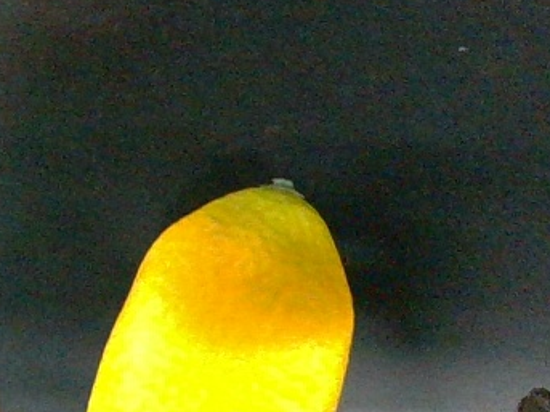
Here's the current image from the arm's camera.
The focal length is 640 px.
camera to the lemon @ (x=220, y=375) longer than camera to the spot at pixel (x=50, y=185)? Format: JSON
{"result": false}
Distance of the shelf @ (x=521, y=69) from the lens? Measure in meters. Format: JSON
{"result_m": 0.177}
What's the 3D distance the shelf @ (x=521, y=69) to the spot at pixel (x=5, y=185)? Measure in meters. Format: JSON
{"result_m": 0.140}
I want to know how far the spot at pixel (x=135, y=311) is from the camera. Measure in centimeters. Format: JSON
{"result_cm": 12.3}
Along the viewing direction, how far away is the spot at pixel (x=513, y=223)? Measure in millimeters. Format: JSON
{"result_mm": 171}
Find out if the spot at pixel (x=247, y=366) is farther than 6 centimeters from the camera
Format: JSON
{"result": true}
